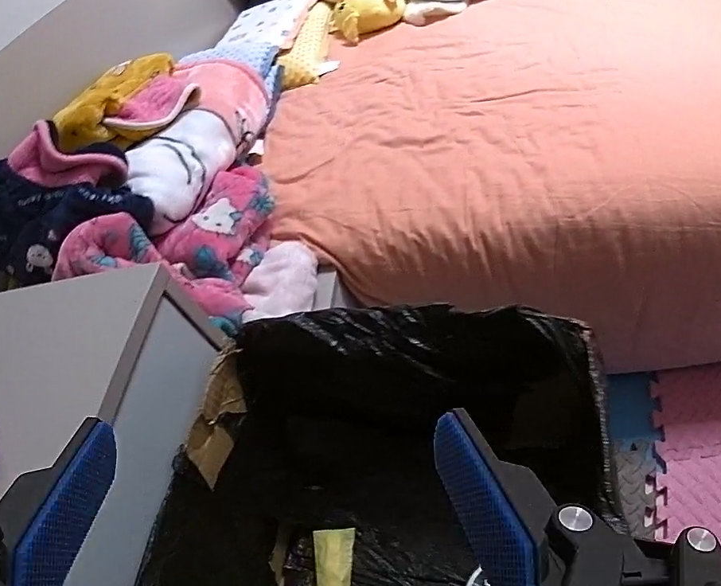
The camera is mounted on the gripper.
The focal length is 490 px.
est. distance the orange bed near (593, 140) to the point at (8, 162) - 90.7 cm
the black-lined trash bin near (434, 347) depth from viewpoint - 38.4 cm
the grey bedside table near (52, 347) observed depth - 36.6 cm
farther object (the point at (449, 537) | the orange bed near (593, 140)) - the orange bed near (593, 140)
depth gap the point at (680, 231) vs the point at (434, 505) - 14.8 cm
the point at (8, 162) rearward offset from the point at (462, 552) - 11.6 cm
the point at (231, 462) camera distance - 42.3 cm
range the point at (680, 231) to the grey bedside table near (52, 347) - 80.7 cm
